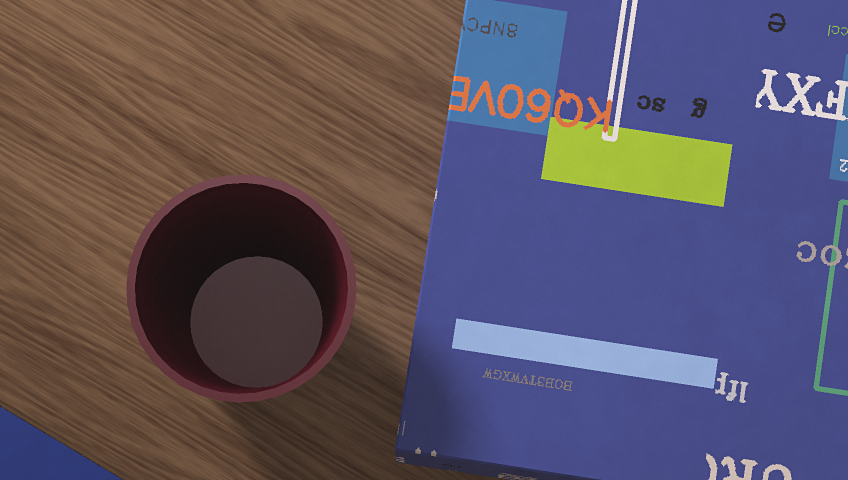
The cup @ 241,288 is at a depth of 1096 mm.
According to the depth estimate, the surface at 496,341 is 1043 mm from the camera.
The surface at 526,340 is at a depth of 1043 mm.
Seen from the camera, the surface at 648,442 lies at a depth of 1037 mm.
